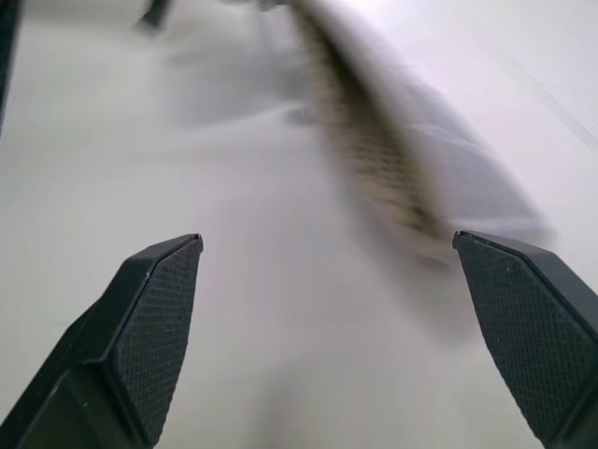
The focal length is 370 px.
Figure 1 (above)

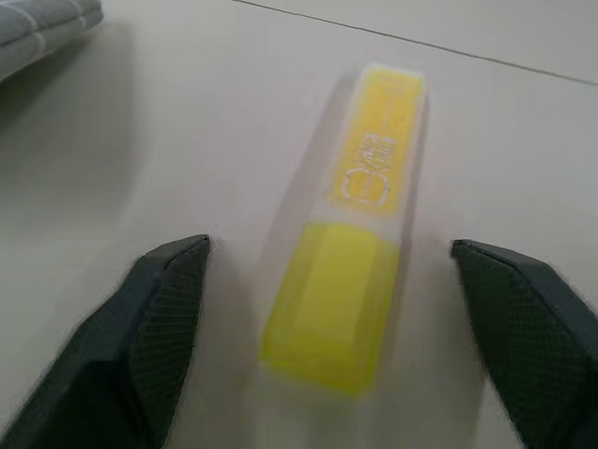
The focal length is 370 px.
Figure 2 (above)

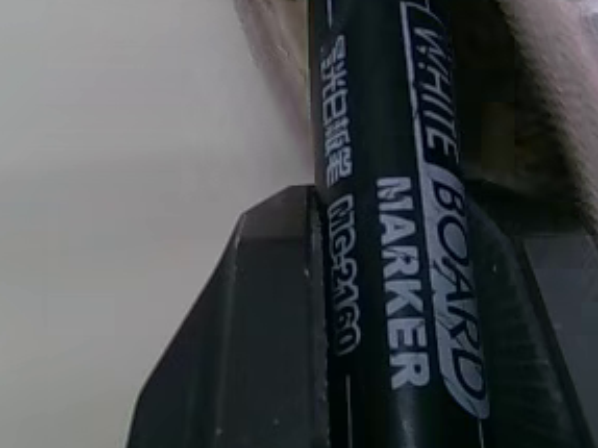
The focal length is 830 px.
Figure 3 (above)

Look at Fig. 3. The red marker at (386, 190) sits 8 cm from the camera.
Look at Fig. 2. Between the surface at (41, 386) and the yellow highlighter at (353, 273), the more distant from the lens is the yellow highlighter at (353, 273).
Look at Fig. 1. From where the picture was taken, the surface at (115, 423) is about 6 cm away.
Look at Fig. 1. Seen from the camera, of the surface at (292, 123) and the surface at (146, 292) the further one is the surface at (292, 123).
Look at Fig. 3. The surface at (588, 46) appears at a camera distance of 8 cm.
